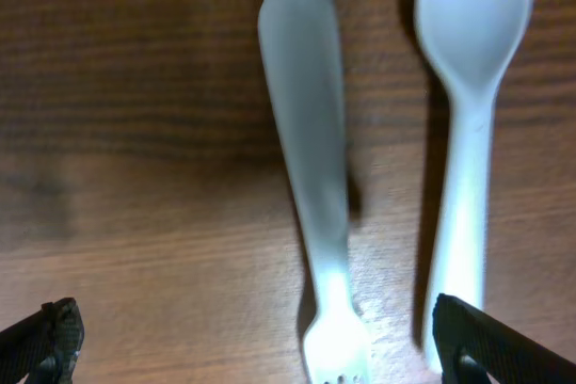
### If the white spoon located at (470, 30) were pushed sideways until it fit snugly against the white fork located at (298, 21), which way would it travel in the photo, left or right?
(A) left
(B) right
(A)

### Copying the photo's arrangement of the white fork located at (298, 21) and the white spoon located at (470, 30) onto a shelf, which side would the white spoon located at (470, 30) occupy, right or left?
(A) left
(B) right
(B)

